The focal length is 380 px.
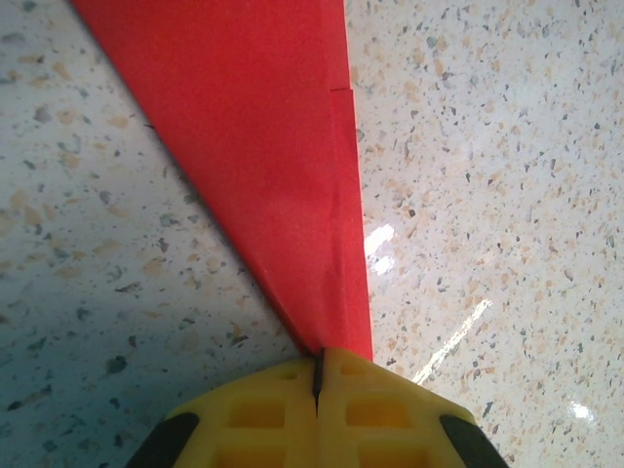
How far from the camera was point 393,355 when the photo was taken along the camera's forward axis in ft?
0.339

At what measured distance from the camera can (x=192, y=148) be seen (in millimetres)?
74

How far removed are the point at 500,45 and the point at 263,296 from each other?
0.319ft

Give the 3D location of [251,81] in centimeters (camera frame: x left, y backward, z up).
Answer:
(1.2, -7.7, 3.1)

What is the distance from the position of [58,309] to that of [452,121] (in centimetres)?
10.2

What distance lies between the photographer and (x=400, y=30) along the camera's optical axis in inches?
3.69

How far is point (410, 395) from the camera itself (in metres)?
0.068

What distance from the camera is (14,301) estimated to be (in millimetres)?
67

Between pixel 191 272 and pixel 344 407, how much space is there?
0.040 meters

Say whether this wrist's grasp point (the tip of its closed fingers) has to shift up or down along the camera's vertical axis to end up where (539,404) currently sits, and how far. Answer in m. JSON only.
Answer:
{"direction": "down", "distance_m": 0.026}

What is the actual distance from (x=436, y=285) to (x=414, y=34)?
67 millimetres

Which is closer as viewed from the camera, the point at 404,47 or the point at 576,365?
the point at 404,47

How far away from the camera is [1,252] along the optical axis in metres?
0.065

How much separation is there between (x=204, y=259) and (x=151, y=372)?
0.025m

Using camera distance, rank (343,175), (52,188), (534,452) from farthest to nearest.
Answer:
(534,452)
(343,175)
(52,188)

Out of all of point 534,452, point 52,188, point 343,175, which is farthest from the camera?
point 534,452

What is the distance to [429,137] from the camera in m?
0.101

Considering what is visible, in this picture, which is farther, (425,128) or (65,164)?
(425,128)

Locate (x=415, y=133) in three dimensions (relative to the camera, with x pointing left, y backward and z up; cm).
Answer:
(-2.7, -9.9, 2.6)

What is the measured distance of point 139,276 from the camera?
0.075 m

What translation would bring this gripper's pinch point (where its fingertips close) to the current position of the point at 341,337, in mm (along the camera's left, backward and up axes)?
(-6, 3, 9)

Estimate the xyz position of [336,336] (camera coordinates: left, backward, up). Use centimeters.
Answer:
(-0.6, -9.0, -2.5)

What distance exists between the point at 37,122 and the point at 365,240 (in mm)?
72

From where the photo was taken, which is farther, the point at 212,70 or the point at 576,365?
the point at 576,365

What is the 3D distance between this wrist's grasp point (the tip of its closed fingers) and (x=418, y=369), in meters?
0.033

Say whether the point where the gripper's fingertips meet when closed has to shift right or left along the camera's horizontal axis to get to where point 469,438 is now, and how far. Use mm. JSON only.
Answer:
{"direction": "right", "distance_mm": 22}

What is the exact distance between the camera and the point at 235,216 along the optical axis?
79 mm
